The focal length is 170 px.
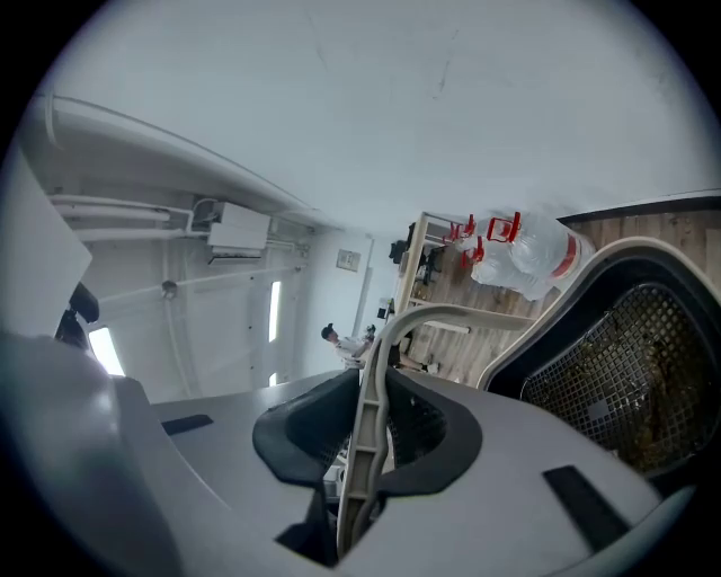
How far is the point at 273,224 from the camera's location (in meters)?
2.596

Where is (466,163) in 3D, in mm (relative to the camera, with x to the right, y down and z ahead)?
(387, -458, 509)

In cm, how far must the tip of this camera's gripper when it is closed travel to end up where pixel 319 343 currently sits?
388.0

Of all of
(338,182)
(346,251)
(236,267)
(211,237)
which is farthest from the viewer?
(346,251)

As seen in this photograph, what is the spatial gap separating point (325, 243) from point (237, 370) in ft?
9.699

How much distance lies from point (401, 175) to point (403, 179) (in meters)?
0.046

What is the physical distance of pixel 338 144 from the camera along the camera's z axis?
0.629m

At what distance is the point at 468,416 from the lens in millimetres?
50

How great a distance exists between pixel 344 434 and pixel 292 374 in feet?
15.319

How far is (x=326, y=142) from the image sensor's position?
24.47 inches

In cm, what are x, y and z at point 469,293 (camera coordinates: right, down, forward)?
(110.6, 9.5, 164.6)

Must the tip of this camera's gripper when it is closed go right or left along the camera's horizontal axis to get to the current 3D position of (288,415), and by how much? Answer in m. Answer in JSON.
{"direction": "left", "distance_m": 0.023}

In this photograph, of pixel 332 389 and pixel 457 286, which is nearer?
pixel 332 389

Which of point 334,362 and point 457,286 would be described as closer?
point 457,286

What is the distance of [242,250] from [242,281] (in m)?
0.485

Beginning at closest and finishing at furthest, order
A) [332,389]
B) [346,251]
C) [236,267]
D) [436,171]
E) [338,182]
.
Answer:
[332,389] → [436,171] → [338,182] → [236,267] → [346,251]

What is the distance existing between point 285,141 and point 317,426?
102.2cm

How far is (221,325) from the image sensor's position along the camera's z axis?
6.689ft

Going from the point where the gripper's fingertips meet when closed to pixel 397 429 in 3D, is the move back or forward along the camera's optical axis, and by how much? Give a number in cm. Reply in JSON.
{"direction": "back", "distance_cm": 2.9}

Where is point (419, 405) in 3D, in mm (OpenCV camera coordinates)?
(25, 55, 67)

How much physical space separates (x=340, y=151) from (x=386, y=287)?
287.7cm

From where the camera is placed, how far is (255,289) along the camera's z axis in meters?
2.562

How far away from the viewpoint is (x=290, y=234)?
305.1 cm

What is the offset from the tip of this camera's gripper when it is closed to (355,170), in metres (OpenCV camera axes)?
(-0.047, -0.698, 0.753)

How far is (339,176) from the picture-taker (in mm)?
979

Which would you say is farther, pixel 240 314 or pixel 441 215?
pixel 240 314

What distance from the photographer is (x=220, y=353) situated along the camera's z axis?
2038 mm
